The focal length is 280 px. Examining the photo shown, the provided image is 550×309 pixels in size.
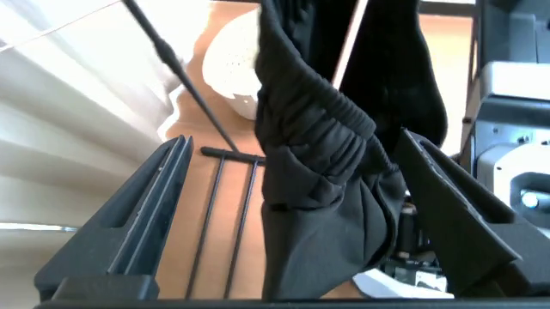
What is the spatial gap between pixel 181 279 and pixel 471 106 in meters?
1.266

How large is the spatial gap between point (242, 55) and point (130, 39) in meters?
0.533

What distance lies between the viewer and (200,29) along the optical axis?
1683 mm

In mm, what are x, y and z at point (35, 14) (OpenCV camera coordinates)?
(-632, -378, 749)

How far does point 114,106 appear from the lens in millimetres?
1071

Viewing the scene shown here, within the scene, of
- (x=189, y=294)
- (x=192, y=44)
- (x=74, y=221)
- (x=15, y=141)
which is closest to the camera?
(x=15, y=141)

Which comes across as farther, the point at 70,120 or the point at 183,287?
the point at 183,287

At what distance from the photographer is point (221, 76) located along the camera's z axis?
138.8 centimetres

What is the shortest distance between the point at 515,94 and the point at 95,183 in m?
1.202

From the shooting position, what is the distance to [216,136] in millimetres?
1449

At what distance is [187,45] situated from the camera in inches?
62.69

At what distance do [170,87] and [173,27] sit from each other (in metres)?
0.301

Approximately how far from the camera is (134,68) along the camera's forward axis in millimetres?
1155

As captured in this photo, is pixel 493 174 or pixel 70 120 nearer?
pixel 493 174

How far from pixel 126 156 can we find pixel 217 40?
0.655 m

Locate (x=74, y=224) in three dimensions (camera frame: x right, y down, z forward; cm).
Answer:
(-63.8, 22.6, 90.2)

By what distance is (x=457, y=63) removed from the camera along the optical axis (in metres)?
1.415

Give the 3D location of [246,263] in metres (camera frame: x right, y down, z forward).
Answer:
(-0.114, 0.487, 1.252)

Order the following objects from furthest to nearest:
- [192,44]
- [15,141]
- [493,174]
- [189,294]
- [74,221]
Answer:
[192,44] > [189,294] > [74,221] > [15,141] > [493,174]

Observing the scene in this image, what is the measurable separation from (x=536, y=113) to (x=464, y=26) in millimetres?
1399

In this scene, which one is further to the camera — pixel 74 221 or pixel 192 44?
pixel 192 44

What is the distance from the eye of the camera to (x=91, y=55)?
950mm

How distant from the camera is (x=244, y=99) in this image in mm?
1157
